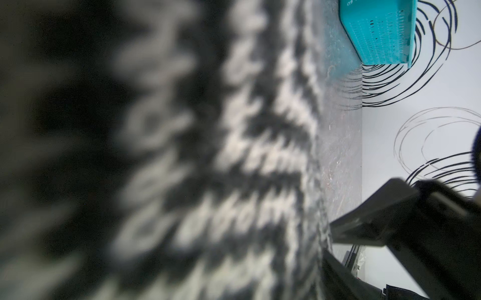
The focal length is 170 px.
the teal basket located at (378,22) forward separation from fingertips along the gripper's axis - 12.0 in
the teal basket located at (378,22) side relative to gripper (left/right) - Right
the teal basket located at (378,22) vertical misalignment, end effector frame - Up 5.8 in
